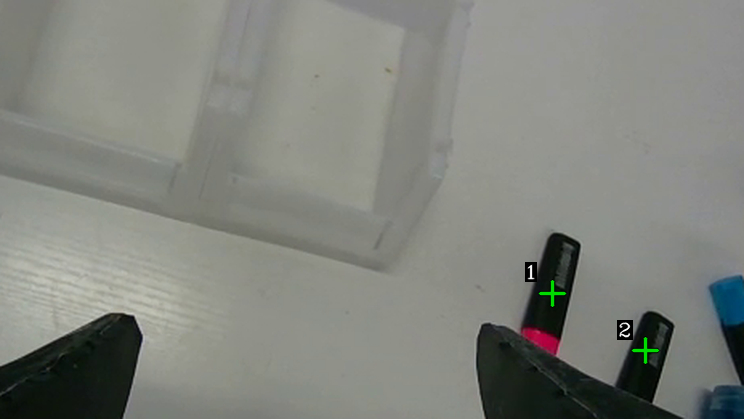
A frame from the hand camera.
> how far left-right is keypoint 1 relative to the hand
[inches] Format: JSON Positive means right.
{"right_in": 6.1}
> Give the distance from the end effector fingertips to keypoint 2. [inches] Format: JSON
{"answer_in": 14.5}
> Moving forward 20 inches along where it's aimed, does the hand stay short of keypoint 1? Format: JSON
{"answer": false}
